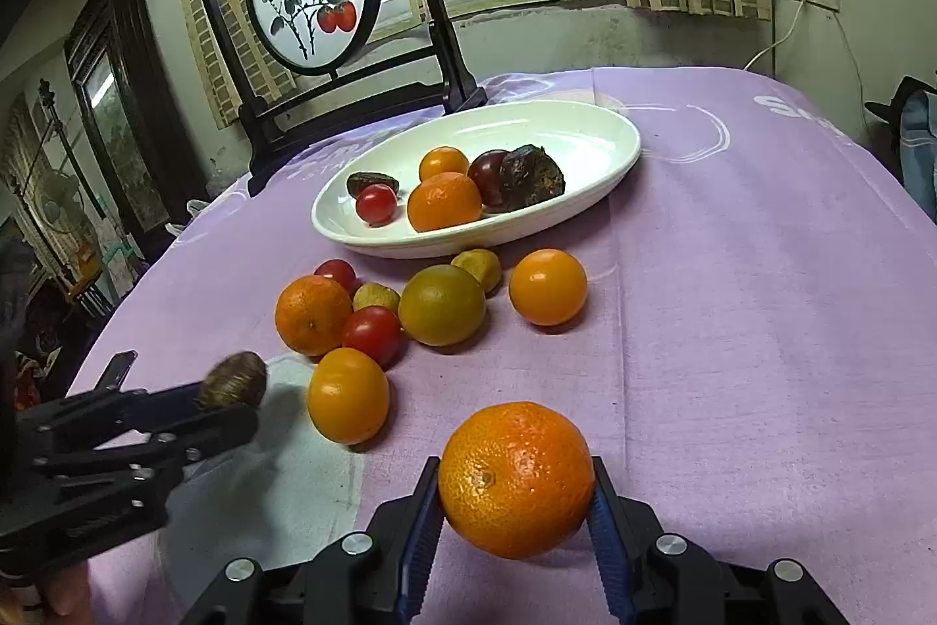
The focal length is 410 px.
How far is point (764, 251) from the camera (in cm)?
18.5
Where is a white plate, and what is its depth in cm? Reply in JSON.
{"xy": [592, 143], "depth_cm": 29.3}
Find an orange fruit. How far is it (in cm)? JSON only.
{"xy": [515, 479], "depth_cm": 9.5}
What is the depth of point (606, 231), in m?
0.225
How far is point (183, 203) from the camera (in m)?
1.086
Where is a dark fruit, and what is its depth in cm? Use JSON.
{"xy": [530, 176], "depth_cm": 21.6}
